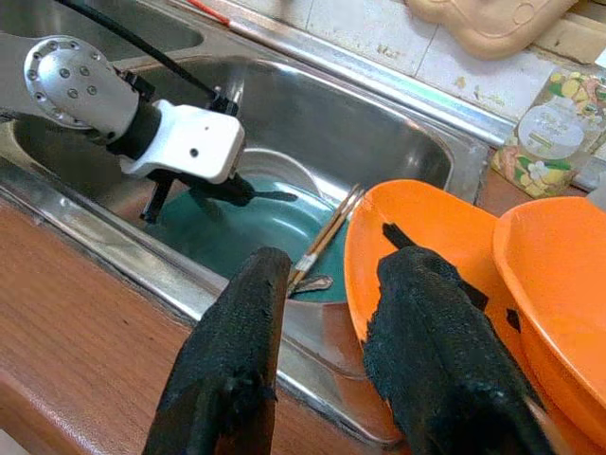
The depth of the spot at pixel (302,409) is 16.7 centimetres.
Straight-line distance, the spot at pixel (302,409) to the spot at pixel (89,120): 23.3 centimetres.
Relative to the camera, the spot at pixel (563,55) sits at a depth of 47.0 centimetres.
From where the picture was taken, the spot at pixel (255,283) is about 8.2 centimetres away.
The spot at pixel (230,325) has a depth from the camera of 6.8 centimetres.
